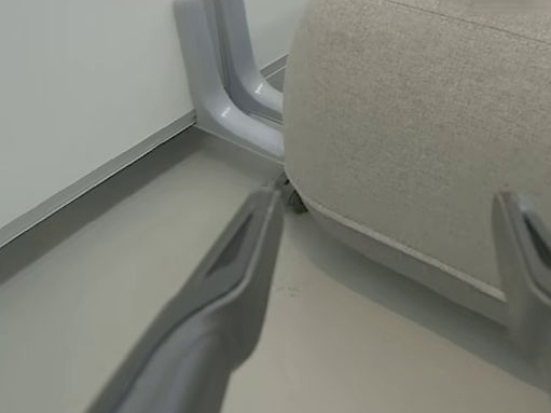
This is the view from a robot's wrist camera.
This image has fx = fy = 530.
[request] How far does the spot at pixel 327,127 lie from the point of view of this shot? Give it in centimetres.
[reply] Roughly 45.8 centimetres from the viewpoint.
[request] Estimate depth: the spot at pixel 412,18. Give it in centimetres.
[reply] Somewhere near 37.6 centimetres.
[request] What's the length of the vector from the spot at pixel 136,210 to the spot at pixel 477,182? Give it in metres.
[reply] About 0.452 metres, straight-line.
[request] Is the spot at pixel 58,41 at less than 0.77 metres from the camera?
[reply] Yep.
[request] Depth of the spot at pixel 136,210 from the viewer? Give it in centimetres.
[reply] Depth: 69.7 centimetres.
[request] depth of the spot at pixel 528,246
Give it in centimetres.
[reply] 8.6 centimetres or so.
